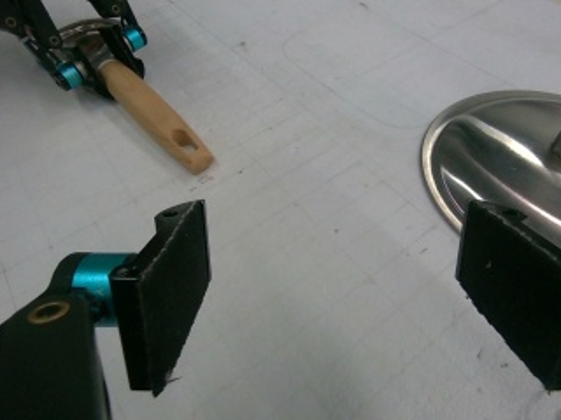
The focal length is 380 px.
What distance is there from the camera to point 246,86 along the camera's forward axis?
0.277m

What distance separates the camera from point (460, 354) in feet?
0.506

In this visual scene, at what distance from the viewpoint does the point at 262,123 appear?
0.252m

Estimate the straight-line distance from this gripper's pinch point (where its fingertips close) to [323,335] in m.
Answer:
0.071

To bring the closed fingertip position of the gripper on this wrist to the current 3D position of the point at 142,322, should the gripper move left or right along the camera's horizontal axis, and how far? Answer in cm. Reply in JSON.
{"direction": "left", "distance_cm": 3.8}

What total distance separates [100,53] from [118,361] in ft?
0.694

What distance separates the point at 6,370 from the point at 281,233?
0.501 ft

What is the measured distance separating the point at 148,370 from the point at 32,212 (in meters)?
0.192

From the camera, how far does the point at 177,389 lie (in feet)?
0.516

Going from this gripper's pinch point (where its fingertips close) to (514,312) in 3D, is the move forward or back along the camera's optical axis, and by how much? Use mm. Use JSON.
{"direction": "back", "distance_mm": 29}

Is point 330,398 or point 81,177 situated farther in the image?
point 81,177

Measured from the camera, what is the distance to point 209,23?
1.099 feet

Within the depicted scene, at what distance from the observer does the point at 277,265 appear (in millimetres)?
188

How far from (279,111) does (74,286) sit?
8.07 inches

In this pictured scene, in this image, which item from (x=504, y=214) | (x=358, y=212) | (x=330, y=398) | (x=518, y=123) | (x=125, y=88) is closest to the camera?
(x=504, y=214)

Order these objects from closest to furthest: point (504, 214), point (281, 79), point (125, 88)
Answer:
point (504, 214) < point (125, 88) < point (281, 79)

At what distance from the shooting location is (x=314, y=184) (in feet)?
0.713

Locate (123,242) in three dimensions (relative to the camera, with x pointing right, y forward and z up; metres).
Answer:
(-0.083, 0.204, -0.017)

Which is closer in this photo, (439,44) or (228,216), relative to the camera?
(228,216)

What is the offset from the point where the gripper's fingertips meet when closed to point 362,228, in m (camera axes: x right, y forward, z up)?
(0.030, 0.085, -0.001)

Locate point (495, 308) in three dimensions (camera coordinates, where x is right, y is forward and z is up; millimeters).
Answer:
(52, 90, -24)

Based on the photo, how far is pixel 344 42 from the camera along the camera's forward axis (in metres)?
0.303

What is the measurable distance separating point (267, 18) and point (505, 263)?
313mm

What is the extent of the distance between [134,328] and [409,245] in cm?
14.9

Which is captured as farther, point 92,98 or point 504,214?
point 92,98

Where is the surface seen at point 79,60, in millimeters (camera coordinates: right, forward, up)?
(-134, 257, 100)

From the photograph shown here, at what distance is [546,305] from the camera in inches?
2.89
